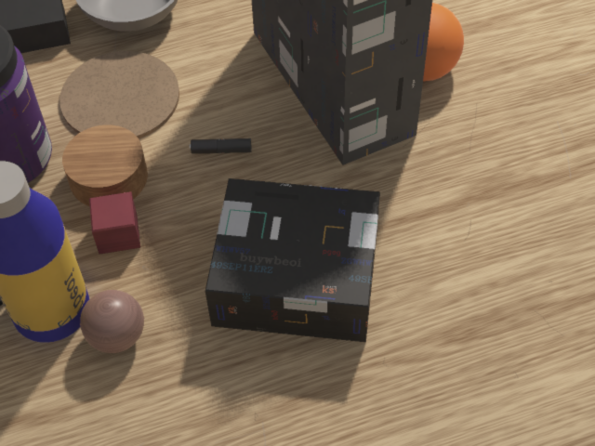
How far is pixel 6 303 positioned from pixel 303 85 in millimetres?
266

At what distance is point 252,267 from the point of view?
62.9 cm

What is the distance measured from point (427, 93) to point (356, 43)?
0.149m

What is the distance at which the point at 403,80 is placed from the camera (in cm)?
68.8

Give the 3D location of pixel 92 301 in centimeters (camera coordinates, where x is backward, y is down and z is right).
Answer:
(-62.7, 4.9, -12.7)

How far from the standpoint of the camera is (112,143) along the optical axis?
2.346 feet

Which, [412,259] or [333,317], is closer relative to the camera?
[333,317]

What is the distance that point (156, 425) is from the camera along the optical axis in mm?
618

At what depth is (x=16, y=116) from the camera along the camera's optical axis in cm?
67.2

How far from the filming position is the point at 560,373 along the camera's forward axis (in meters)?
0.633

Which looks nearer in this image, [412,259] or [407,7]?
[407,7]

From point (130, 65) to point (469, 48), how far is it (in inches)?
10.48

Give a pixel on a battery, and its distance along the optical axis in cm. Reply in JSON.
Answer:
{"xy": [220, 146], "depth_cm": 73.2}

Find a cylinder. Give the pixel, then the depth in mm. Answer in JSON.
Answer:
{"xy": [104, 163], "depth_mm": 705}

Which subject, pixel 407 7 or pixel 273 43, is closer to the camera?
pixel 407 7

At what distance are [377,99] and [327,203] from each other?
8.7 cm

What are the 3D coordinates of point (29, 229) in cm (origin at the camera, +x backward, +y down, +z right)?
(-57.0, 0.4, -15.1)

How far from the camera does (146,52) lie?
2.628ft

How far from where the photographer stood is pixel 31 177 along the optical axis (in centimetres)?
71.9
